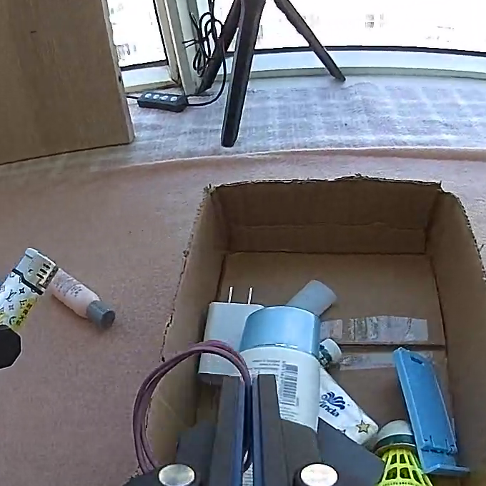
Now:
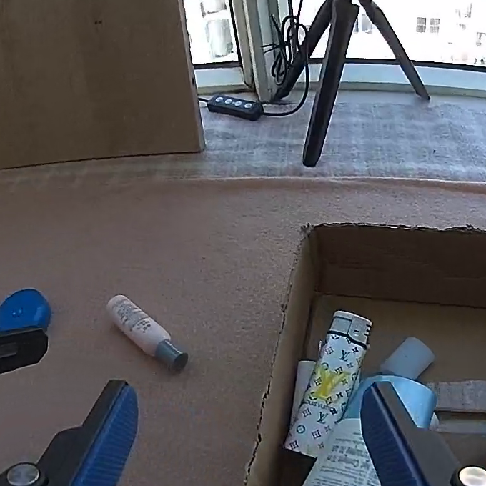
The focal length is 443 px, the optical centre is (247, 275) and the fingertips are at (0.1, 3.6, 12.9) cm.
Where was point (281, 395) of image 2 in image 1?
[188, 333]
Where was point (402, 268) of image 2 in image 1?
[302, 220]
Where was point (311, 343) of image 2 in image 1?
[222, 293]
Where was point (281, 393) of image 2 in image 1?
[187, 331]
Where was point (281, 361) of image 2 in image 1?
[185, 303]
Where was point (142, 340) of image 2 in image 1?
[74, 303]
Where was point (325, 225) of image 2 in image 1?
[225, 185]
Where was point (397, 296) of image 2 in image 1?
[302, 248]
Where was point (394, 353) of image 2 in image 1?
[297, 295]
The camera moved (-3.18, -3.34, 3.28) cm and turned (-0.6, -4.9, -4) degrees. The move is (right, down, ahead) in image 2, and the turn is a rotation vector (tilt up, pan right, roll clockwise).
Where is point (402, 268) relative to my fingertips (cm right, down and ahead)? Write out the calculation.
Match in image 1: (302, 220)
Lens distortion: too large to triangulate
Depth by eye ≈ 27.1 cm
Right of the camera ≈ 9.9 cm
Down from the camera ≈ -0.5 cm
Offset = (right, down, depth) - fingertips = (9.9, -0.5, 27.1) - (0.1, 3.6, 12.9) = (9.8, -4.1, 14.2) cm
If I closed now, would that point be between the fingertips? no
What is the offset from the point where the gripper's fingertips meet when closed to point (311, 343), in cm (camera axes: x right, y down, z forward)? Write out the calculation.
Match in image 1: (222, 293)
Lens distortion: small
With the camera's turn undone = (222, 293) rotated by (0.6, 4.9, 4) degrees = (259, 288)
Disparity in y = 288 - 343 = -55 px
Pixels from centre = 288 - 275 = 13 px
Depth = (focal length × move down - pixels from centre × move ahead) / disparity = (443 × (-3.34) - 13 × 3.28) / (-55) = (-1479.62 - 42.64) / (-55) = -1522.26 / (-55) = 27.7 cm
Right of the camera = (x - centre x) × depth / focal length = (311 - 247) × 27.7 / 443 = 4.0 cm
Down from the camera = (y - centre y) × depth / focal length = (343 - 275) × 27.7 / 443 = 4.3 cm
Offset = (right, down, depth) - fingertips = (4.0, 4.3, 27.7) - (0.1, 3.6, 12.9) = (3.9, 0.7, 14.8) cm
If I closed now, would that point be between the fingertips? no
